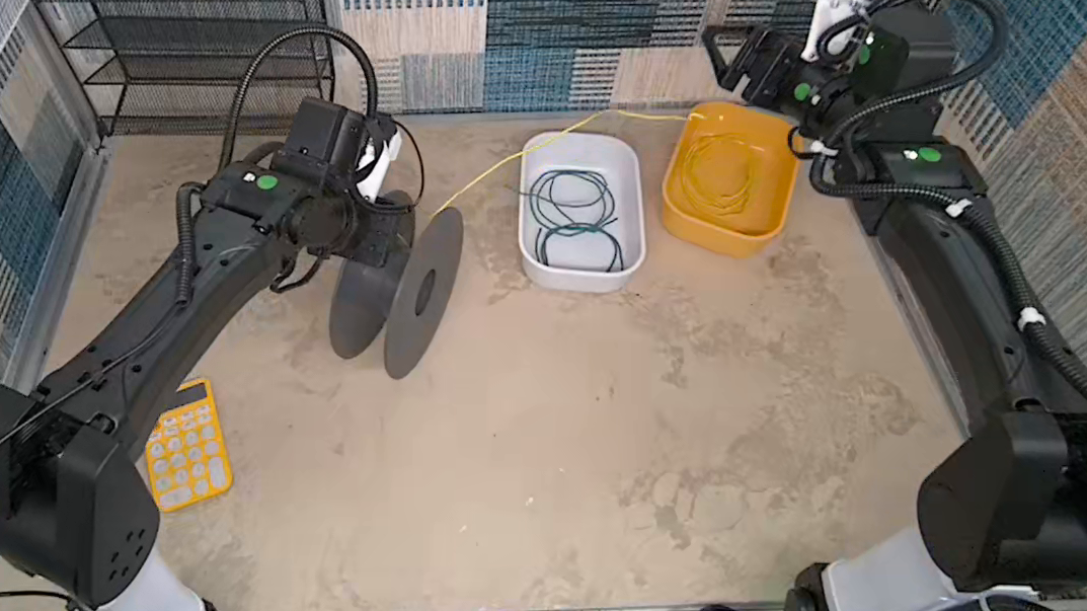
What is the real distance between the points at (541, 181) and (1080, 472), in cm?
72.7
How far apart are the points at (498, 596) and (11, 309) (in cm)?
72.1
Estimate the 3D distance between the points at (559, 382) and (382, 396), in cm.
21.9
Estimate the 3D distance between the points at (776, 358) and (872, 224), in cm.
42.9
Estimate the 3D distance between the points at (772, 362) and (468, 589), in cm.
47.0
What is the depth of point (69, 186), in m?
1.204
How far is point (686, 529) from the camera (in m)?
0.835
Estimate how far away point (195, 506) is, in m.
0.846
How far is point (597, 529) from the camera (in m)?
0.833
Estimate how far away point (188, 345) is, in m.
0.511
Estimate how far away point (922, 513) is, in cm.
51.0
